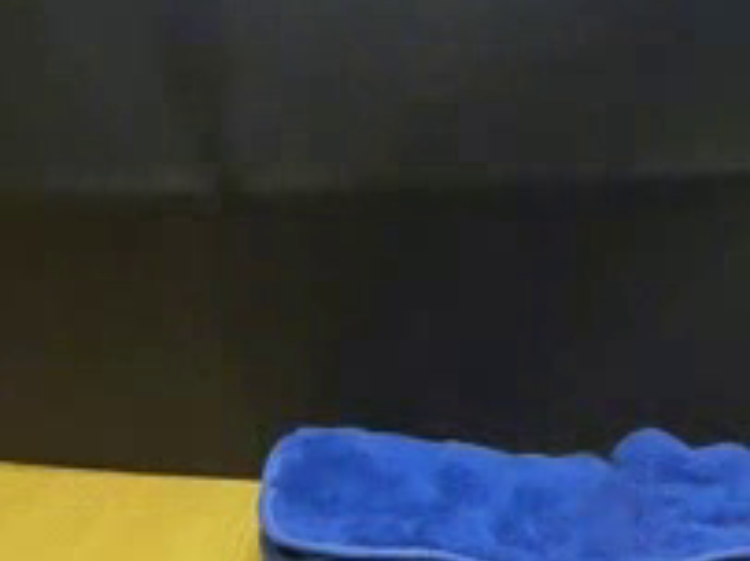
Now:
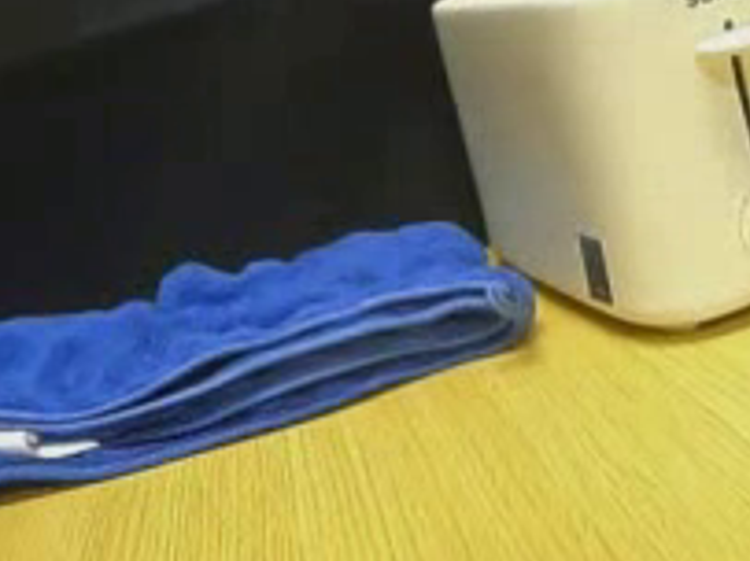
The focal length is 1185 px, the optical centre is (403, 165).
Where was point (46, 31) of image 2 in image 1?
[580, 151]
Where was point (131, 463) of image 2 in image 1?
out of view
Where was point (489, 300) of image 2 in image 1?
out of view
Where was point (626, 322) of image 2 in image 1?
out of view
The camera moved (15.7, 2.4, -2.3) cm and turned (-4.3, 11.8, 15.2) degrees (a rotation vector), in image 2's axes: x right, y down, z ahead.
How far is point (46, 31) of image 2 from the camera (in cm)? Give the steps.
In image 1: (580, 151)
Lens distortion: too large to triangulate
Depth ≈ 64.9 cm
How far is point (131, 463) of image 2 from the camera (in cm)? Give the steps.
In image 1: out of view, so can't triangulate
Depth ≈ 48.2 cm
